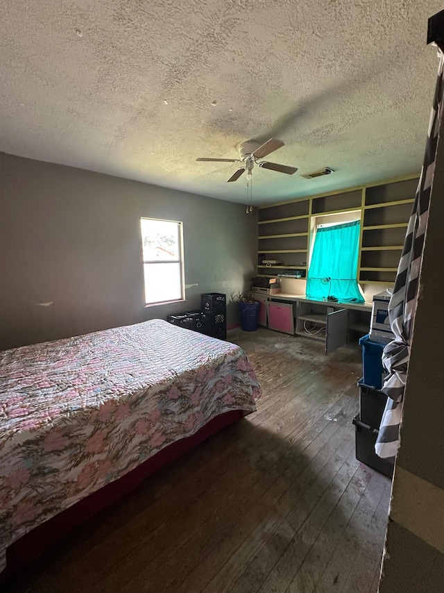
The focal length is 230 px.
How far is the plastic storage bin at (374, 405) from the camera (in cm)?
167.4
